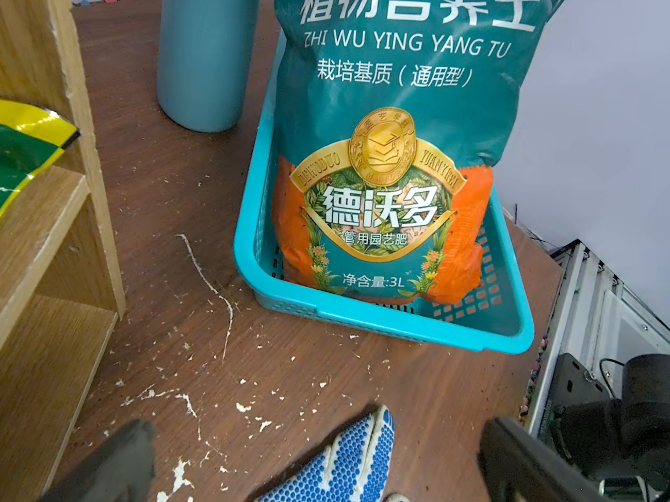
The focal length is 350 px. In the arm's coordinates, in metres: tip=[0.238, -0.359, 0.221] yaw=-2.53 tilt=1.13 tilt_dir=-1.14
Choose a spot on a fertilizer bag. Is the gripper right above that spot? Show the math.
Fertilizer bag: pixel (386, 113)
Where the gripper would land: (210, 480)
Offset right in the image: about 0.062 m
Offset up in the image: about 0.192 m
Image right, in the arm's axes = (cos(yaw), sin(yaw)) = (cos(-2.53), sin(-2.53)) = (-0.819, -0.574)
Image up, in the arm's axes = (-sin(yaw), cos(yaw)) = (0.574, -0.819)
Move = offset right * image right + offset up * image up = 0.062 * (-0.819, -0.574) + 0.192 * (0.574, -0.819) = (0.059, -0.193) m
Goal = tip + move = (0.238, -0.359) + (0.059, -0.193) = (0.297, -0.552) m
Distance to move = sqrt(0.059^2 + (-0.193)^2) = 0.202 m
Lined up (within 0.02 m)? 0.202 >= 0.02, so no
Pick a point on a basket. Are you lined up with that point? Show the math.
Basket: pixel (374, 318)
Where the gripper would land: (210, 480)
Offset right in the image: about 0.088 m
Offset up in the image: about 0.089 m
Image right, in the arm's axes = (cos(yaw), sin(yaw)) = (cos(-2.53), sin(-2.53)) = (-0.819, -0.574)
Image up, in the arm's axes = (-sin(yaw), cos(yaw)) = (0.574, -0.819)
Move = offset right * image right + offset up * image up = 0.088 * (-0.819, -0.574) + 0.089 * (0.574, -0.819) = (-0.021, -0.123) m
Goal = tip + move = (0.238, -0.359) + (-0.021, -0.123) = (0.217, -0.482) m
Distance to move = sqrt((-0.021)^2 + (-0.123)^2) = 0.125 m
Lined up (within 0.02 m)? 0.125 >= 0.02, so no
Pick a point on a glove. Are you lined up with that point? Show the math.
Glove: pixel (337, 486)
Where the gripper would land: (210, 480)
Offset right in the image: about 0.094 m
Offset up in the image: about -0.002 m
Image right, in the arm's axes = (cos(yaw), sin(yaw)) = (cos(-2.53), sin(-2.53)) = (-0.819, -0.574)
Image up, in the arm's axes = (-sin(yaw), cos(yaw)) = (0.574, -0.819)
Move = offset right * image right + offset up * image up = 0.094 * (-0.819, -0.574) + (-0.002) * (0.574, -0.819) = (-0.078, -0.052) m
Goal = tip + move = (0.238, -0.359) + (-0.078, -0.052) = (0.160, -0.411) m
Distance to move = sqrt((-0.078)^2 + (-0.052)^2) = 0.094 m
Lined up (within 0.02 m)? 0.094 >= 0.02, so no
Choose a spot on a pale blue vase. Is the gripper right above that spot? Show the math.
Pale blue vase: pixel (207, 42)
Where the gripper would land: (210, 480)
Offset right in the image: about -0.073 m
Offset up in the image: about 0.325 m
Image right, in the arm's axes = (cos(yaw), sin(yaw)) = (cos(-2.53), sin(-2.53)) = (-0.819, -0.574)
Image up, in the arm's axes = (-sin(yaw), cos(yaw)) = (0.574, -0.819)
Move = offset right * image right + offset up * image up = -0.073 * (-0.819, -0.574) + 0.325 * (0.574, -0.819) = (0.246, -0.224) m
Goal = tip + move = (0.238, -0.359) + (0.246, -0.224) = (0.484, -0.583) m
Distance to move = sqrt(0.246^2 + (-0.224)^2) = 0.333 m
Lined up (within 0.02 m)? 0.333 >= 0.02, so no
